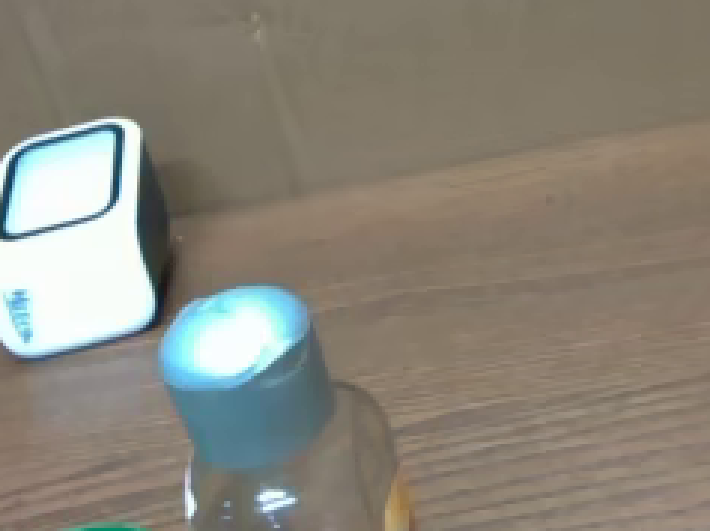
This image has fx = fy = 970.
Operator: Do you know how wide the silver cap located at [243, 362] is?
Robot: Best guess: 2.9 centimeters.
